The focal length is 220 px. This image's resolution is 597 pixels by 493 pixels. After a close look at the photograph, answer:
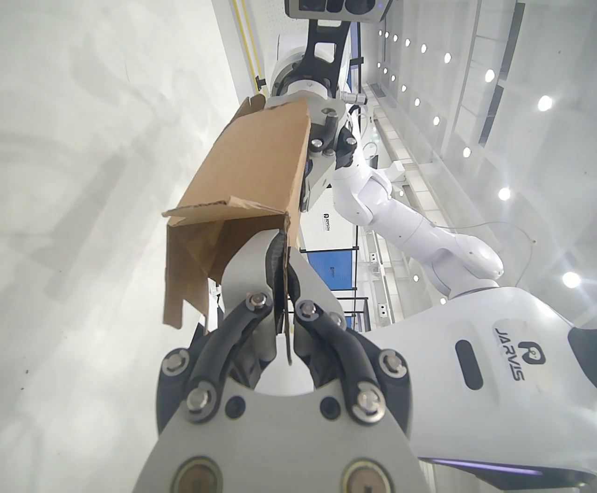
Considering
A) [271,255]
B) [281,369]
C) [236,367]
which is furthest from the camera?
[281,369]

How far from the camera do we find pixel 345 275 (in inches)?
163.63

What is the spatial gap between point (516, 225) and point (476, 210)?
78.9 centimetres

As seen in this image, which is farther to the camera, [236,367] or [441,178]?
[441,178]

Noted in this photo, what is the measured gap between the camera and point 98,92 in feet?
0.647

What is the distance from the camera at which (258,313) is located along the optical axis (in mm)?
84

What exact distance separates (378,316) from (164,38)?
555.4cm

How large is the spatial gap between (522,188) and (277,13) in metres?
4.275

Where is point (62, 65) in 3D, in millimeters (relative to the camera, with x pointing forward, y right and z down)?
(163, -186, -155)

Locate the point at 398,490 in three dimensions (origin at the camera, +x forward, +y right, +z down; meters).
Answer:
(0.043, 0.024, 0.052)

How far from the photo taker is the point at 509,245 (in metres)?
3.577

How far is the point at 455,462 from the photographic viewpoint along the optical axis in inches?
11.45

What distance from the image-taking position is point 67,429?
0.513 ft

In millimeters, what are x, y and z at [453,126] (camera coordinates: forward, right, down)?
(4444, 3513, -2593)

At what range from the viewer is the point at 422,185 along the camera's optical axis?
5299 mm

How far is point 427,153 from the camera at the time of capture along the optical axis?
5286 millimetres

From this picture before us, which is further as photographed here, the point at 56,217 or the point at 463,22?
the point at 463,22

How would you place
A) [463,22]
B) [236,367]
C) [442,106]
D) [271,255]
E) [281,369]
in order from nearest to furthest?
1. [236,367]
2. [271,255]
3. [281,369]
4. [463,22]
5. [442,106]

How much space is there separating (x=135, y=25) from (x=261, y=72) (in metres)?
2.827

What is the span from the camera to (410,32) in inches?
192.01

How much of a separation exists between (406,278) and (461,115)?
3600 mm

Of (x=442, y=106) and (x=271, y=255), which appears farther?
(x=442, y=106)

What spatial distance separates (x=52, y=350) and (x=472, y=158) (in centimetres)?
586.2
